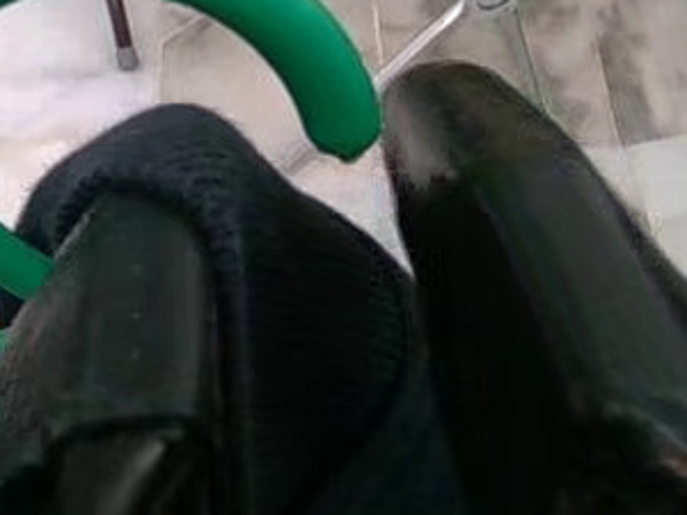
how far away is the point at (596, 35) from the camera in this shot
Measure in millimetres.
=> Estimated at 1423 millimetres.
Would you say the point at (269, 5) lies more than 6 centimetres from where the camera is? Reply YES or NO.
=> YES.
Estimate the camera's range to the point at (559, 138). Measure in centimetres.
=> Its depth is about 8.2 centimetres.
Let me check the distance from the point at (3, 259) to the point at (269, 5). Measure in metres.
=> Best guess: 0.046 metres.
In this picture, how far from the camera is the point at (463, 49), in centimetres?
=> Depth: 132.7 centimetres.
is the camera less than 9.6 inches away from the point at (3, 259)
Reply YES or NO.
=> YES.
